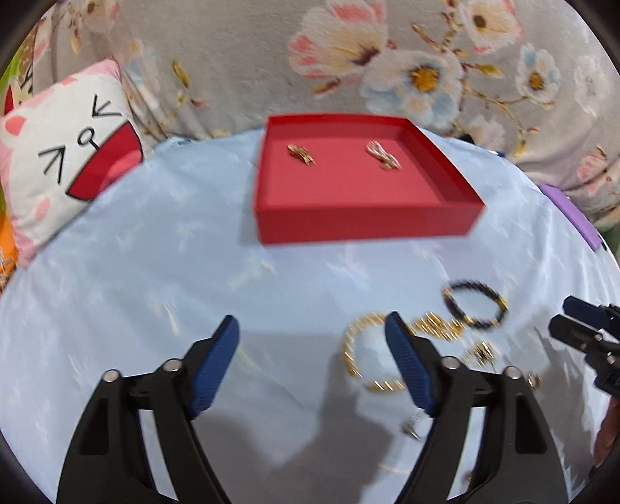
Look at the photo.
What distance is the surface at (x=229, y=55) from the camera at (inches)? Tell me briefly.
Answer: About 12.2 inches from the camera.
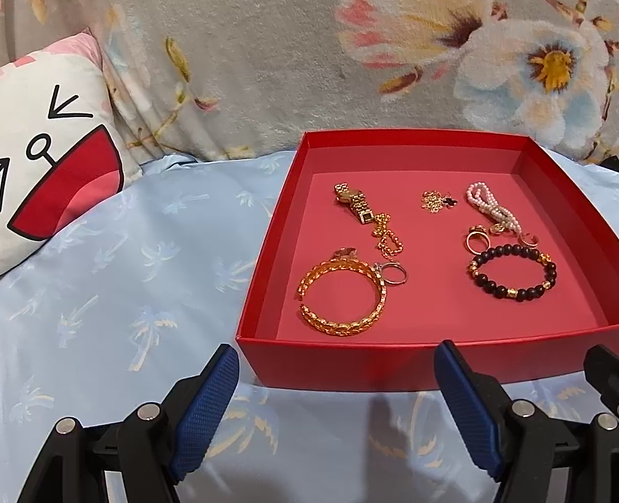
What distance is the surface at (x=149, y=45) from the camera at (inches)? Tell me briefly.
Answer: About 13.4 inches from the camera.
